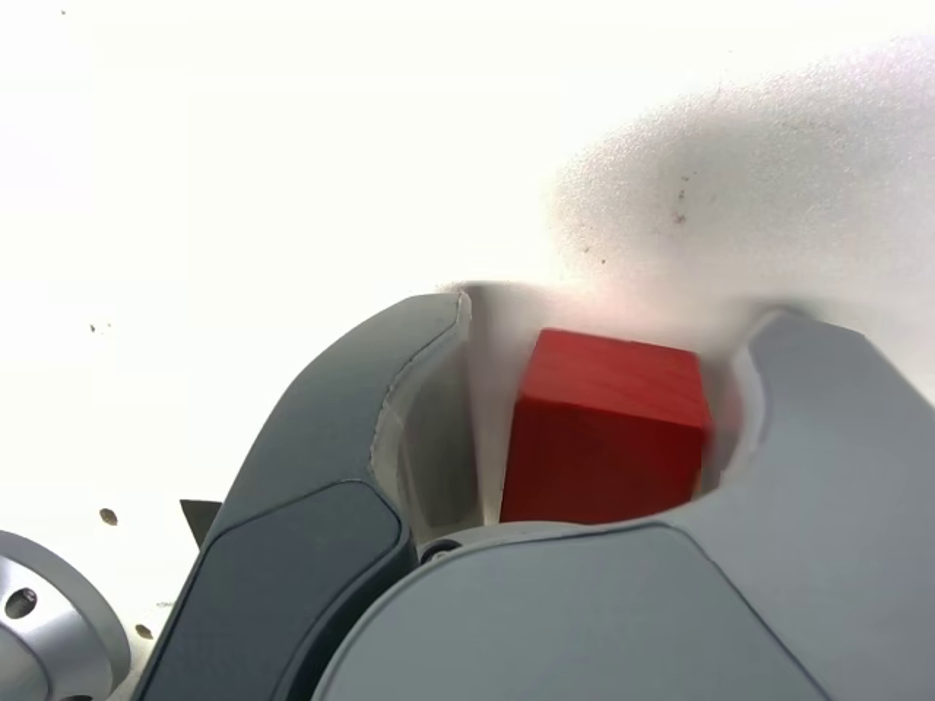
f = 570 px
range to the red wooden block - 118 millimeters
